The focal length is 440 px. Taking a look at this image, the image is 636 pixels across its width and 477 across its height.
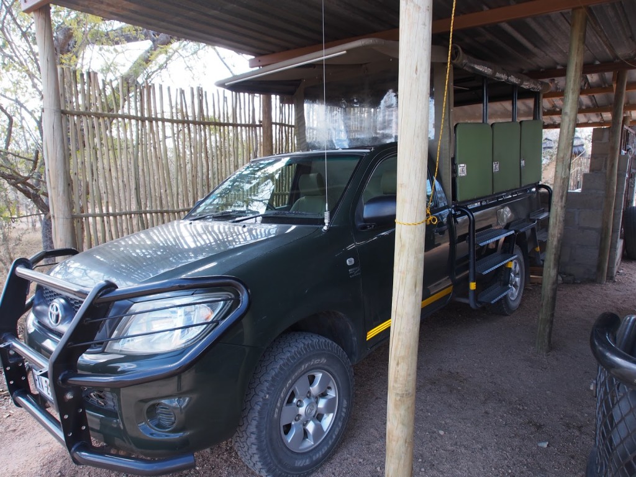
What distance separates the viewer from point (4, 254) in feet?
22.6

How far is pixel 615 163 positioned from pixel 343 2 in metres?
4.90

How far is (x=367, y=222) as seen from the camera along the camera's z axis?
3.09 metres

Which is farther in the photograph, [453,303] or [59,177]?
[453,303]

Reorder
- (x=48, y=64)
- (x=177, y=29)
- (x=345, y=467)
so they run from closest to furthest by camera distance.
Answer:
(x=345, y=467) < (x=48, y=64) < (x=177, y=29)

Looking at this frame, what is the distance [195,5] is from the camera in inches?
176

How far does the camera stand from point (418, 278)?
79.9 inches

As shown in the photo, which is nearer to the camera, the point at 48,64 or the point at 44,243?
the point at 48,64

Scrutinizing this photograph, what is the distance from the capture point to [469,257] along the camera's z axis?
14.2 feet

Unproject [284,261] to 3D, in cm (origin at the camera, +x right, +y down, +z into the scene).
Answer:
(-19, 13, 254)

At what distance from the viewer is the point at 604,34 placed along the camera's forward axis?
5.32 meters

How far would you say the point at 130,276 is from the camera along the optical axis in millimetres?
2449

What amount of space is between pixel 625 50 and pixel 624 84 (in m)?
0.68

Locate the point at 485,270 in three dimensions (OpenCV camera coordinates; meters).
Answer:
(1.63, 0.31, 4.29)

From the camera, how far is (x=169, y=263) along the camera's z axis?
99.1 inches

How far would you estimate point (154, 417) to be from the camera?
84.0 inches

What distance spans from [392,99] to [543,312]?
2634 mm

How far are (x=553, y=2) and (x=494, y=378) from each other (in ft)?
11.5

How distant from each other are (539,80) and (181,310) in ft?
22.5

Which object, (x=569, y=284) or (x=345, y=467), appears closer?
(x=345, y=467)

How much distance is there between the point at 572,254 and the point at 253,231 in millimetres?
6138

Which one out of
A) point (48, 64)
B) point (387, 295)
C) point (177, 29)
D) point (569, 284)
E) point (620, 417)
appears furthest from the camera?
point (569, 284)

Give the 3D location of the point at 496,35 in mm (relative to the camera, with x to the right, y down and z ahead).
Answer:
(2276, -2593, 5625)
